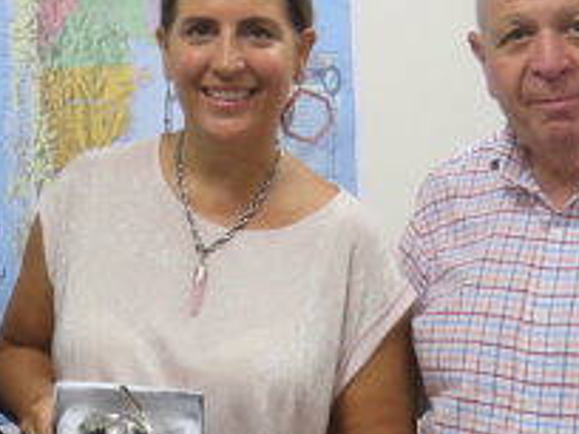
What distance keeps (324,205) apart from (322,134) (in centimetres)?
73

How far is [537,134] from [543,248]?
0.46ft

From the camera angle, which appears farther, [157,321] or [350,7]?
[350,7]

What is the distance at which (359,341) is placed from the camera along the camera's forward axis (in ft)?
5.85

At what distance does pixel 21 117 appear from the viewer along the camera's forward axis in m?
2.10

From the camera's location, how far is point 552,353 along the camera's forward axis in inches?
71.3

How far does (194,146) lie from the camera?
1836 millimetres

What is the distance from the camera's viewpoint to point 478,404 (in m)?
1.84

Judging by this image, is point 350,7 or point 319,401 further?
point 350,7

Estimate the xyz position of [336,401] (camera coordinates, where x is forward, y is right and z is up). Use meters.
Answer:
(1.80, 0.05, -0.23)

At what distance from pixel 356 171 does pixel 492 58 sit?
71 cm

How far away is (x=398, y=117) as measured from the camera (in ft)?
8.90

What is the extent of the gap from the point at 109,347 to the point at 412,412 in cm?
44

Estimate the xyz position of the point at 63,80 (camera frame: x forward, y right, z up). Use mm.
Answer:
(2162, -340, 206)

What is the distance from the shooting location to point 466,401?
185 cm

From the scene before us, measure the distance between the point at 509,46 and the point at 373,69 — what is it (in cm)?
82

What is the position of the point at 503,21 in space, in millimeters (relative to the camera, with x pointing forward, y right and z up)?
(1864, 255, 240)

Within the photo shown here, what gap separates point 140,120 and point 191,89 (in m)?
0.51

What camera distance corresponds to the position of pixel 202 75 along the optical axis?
175cm

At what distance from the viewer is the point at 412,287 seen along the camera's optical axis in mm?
1971
